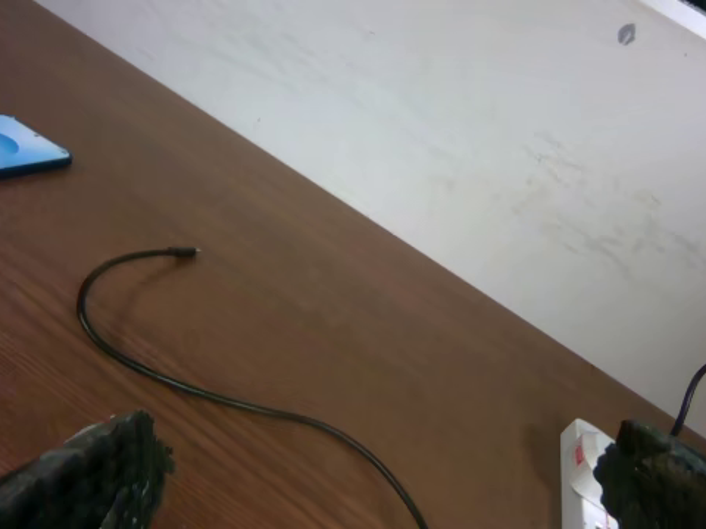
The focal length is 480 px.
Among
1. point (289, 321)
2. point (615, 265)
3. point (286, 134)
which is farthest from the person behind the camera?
point (286, 134)

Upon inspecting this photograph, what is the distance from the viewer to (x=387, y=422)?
35.4 cm

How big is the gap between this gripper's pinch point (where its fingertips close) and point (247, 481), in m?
0.205

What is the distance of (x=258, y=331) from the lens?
0.370 meters

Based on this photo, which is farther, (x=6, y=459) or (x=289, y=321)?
(x=289, y=321)

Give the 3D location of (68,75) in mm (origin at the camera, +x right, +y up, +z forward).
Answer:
(-329, 220, 575)

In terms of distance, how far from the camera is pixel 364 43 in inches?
22.67

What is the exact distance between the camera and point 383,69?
1.896ft

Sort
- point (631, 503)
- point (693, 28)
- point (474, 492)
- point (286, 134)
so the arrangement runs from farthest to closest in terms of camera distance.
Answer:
point (286, 134) → point (693, 28) → point (474, 492) → point (631, 503)

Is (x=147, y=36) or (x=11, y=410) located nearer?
(x=11, y=410)

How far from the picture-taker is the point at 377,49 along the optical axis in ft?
1.878

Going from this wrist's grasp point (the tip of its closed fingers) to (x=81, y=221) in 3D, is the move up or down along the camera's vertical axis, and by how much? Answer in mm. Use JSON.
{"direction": "up", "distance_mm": 68}

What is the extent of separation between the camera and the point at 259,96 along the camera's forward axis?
2.117 ft

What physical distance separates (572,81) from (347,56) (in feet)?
0.875

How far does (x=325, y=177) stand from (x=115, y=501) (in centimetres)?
58.7

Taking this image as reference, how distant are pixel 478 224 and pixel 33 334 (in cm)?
47.2

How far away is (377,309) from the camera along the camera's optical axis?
47.3 centimetres

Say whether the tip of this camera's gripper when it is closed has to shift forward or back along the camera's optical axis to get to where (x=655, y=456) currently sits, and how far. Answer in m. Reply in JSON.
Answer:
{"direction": "back", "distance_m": 0.019}

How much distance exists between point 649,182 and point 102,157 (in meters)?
0.574

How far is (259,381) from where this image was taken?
33.1cm

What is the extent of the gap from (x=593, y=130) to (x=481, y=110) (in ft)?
0.418

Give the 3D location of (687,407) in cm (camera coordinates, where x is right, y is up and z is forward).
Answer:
(41.6, -17.8, 55.9)

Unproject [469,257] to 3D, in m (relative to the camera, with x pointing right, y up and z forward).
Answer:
(0.154, 0.009, 0.615)

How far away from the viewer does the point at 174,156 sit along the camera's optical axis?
1.761ft

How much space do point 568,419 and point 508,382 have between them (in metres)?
0.072

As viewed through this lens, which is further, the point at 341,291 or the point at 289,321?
the point at 341,291

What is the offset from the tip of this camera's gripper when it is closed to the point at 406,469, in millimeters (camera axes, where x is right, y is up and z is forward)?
(30, -106, 231)
